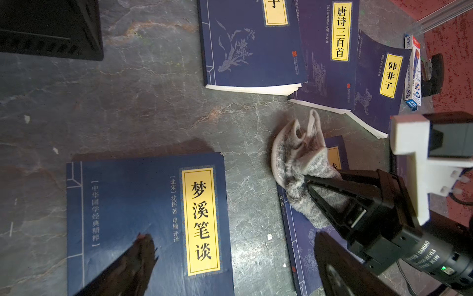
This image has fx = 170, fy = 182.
Want the book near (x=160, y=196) closer to the image centre? Push it from which side, right or left?
a: right
b: left
Answer:
b
To push the book off the nearer of the photo's left and right edges, which side of it do I poke, right or left?
a: left
b: right
Answer:
b
